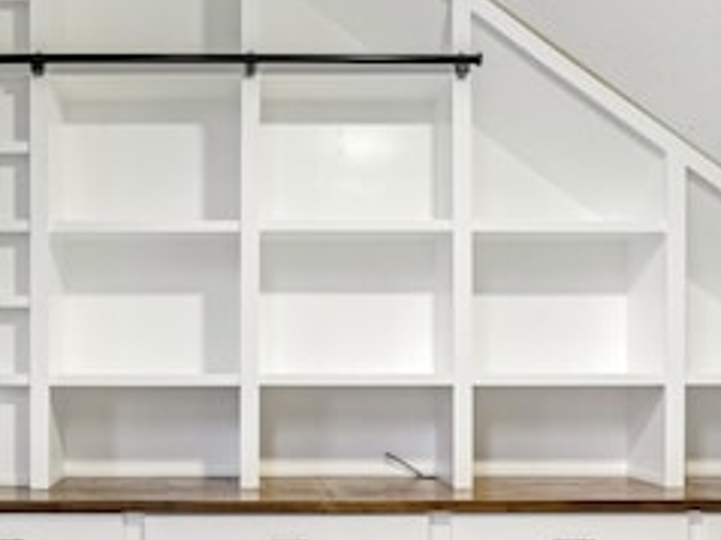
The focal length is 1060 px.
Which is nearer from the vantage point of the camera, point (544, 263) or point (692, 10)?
point (692, 10)

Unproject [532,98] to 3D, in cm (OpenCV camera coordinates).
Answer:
(58, -58, 380)

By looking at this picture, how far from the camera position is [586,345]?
4.06 m

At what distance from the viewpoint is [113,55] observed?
3.54 meters

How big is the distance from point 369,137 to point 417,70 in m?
0.40

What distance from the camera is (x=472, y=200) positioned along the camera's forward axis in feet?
12.6

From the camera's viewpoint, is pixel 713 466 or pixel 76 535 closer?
pixel 76 535

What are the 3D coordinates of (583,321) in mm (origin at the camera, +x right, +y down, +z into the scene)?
(820, 202, 4070)

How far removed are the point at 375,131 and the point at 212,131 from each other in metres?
0.61

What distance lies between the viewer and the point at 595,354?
406cm

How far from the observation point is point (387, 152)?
4038 mm

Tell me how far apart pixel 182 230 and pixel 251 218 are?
24cm

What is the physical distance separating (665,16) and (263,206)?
1427 mm

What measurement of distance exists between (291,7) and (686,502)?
219 cm

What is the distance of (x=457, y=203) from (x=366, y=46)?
744 millimetres

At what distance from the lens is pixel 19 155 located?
3668 mm

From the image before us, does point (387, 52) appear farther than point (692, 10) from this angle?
Yes

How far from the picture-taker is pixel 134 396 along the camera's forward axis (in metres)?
3.80

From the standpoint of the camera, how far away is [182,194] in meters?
3.92

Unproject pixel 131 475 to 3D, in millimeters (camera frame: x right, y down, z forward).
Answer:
(-840, 751, 3759)

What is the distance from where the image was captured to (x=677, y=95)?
3.57 meters
